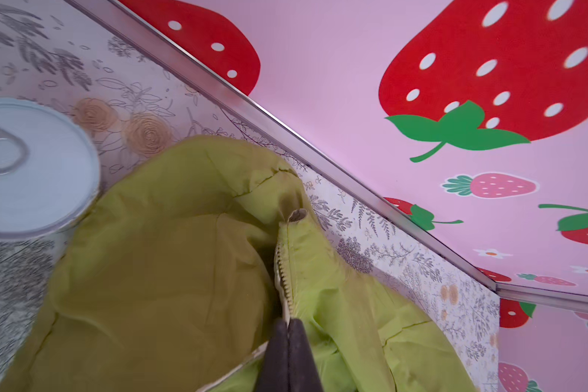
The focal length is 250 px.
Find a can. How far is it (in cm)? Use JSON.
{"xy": [20, 158], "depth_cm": 14.1}
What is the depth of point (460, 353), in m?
0.51
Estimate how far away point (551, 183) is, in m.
0.29
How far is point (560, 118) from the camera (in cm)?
21.8
